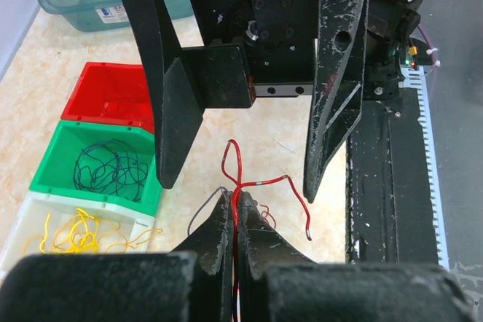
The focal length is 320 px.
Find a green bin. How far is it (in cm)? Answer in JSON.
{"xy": [94, 197], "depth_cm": 43.9}
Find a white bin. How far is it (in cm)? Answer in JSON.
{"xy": [21, 229], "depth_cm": 43.9}
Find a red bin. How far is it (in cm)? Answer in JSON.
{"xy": [108, 94], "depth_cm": 59.5}
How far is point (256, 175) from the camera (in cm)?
51.3
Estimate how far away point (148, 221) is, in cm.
46.2
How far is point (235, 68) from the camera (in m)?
0.21
